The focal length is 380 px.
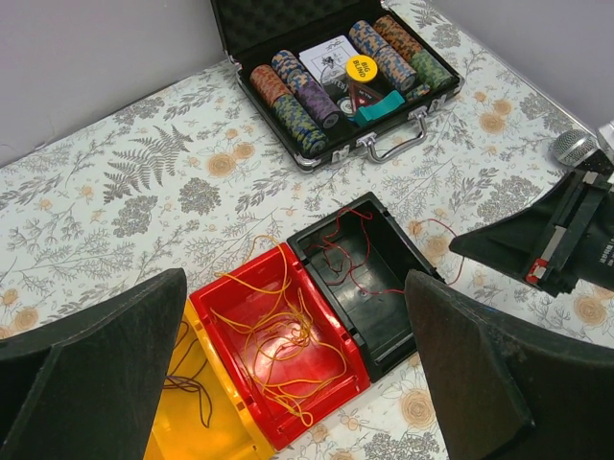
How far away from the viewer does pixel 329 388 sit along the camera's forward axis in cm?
39.7

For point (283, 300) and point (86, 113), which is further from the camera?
point (86, 113)

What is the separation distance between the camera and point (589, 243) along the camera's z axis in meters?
0.280

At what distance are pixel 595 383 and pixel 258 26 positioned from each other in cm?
62.3

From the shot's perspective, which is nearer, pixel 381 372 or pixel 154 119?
pixel 381 372

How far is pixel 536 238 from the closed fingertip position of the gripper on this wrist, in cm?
25.9

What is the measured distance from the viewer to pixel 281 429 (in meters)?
0.373

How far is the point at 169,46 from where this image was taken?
562 mm

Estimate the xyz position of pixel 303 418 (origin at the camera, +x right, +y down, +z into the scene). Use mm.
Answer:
(4, 189, 382)

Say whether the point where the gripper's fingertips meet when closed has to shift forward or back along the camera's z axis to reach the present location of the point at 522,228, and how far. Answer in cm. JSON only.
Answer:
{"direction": "forward", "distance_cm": 17.4}

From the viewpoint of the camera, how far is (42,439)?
0.069 metres

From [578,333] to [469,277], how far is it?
0.477 ft

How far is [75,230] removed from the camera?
1.669 feet

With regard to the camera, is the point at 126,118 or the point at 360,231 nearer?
the point at 360,231

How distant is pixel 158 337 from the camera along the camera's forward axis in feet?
0.399

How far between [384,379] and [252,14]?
53.3 cm

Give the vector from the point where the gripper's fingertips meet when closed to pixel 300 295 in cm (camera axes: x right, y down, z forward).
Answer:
(0.3, 5.0, 26.2)

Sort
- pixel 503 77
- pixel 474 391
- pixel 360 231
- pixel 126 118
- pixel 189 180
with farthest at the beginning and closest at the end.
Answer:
1. pixel 503 77
2. pixel 126 118
3. pixel 189 180
4. pixel 360 231
5. pixel 474 391

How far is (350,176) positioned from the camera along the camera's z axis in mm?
548

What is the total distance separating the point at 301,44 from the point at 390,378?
516 millimetres

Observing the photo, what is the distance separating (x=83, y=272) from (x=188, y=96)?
0.314 meters

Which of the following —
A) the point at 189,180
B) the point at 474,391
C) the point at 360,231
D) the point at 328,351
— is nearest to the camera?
the point at 474,391

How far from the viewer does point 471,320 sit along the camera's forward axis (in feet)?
0.310

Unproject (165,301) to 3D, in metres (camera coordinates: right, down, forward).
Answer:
(-0.045, 0.023, 0.127)

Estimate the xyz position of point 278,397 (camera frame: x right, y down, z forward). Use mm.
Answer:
(-23, 184, 421)

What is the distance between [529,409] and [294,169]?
1.642 feet

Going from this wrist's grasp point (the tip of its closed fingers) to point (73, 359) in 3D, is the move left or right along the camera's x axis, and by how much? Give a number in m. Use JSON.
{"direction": "left", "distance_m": 0.045}
